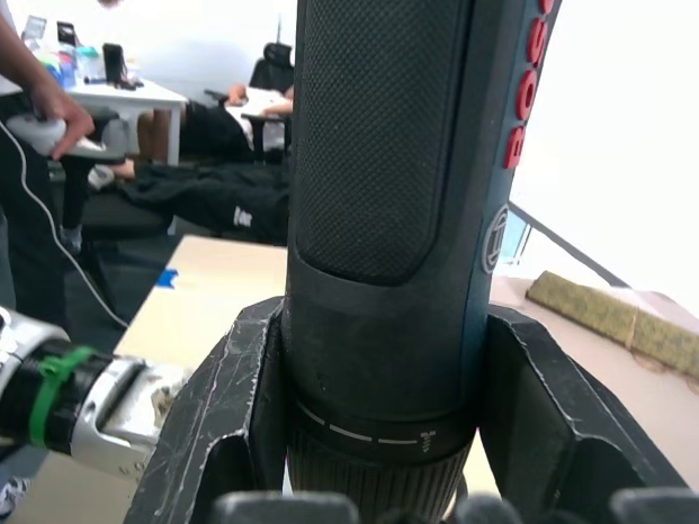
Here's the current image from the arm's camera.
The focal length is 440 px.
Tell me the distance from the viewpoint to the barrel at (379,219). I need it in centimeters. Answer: About 6.1 centimeters
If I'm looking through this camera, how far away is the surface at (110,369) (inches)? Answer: About 9.7 inches
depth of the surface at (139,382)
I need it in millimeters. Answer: About 249 millimeters
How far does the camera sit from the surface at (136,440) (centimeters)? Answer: About 22.4 centimeters
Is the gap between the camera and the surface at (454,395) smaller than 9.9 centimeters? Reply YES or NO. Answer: YES
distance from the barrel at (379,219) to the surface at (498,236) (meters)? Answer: About 0.019 meters
